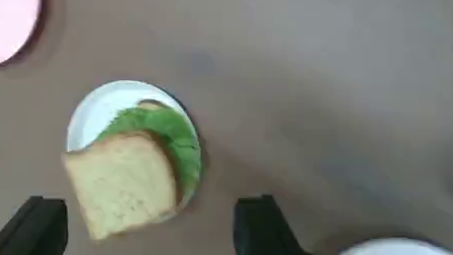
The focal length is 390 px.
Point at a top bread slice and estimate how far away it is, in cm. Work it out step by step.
Position in the image: (124, 180)
Opposite edges: (107, 137), (140, 227)
Span in pixels = sqrt((140 - 107)**2 + (227 - 137)**2) = 96 px
Physical span ~ 10.8 cm
Distance = focal length * physical span / span in pixels = 390 * 10.8 / 96 = 43.9 cm
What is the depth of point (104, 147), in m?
0.458
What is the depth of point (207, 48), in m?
0.477
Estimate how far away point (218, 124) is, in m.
0.475
